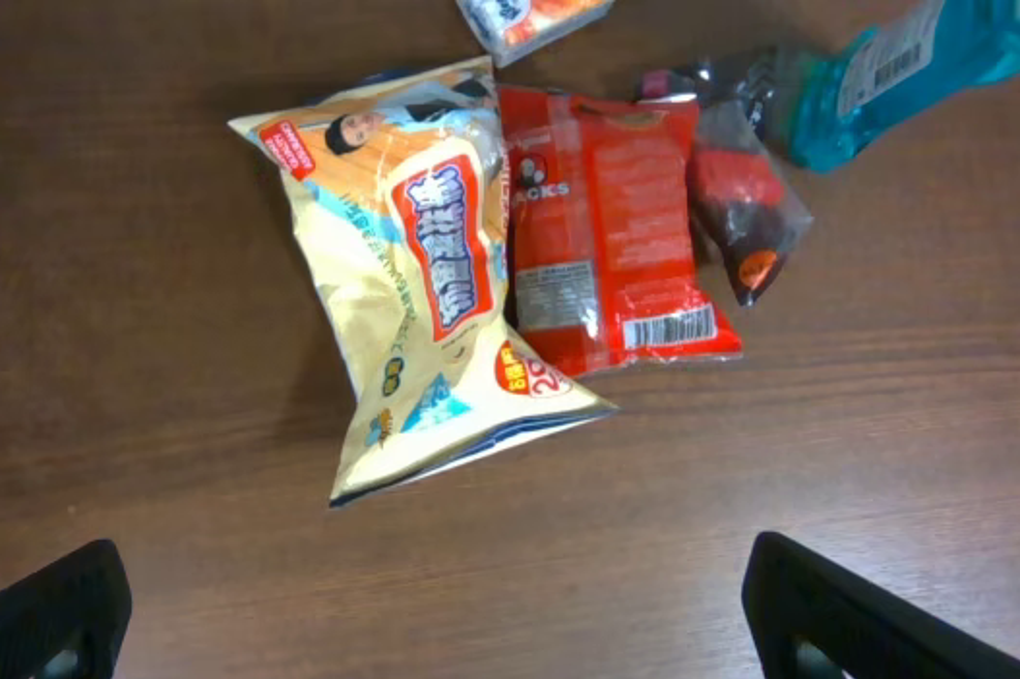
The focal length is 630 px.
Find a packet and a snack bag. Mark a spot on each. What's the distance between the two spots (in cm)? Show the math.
Packet: pixel (513, 29), depth ≈ 32.7 cm
Snack bag: pixel (386, 153), depth ≈ 28.4 cm
Offset across the image ≈ 10.1 cm
Depth offset = 32.7 - 28.4 = 4.3 cm
Total distance = √(offset across the image² + depth offset²) = √(10.1² + 4.3²) = 11.0 cm
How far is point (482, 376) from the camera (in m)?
0.26
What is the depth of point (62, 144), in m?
0.32
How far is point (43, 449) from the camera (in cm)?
30.7
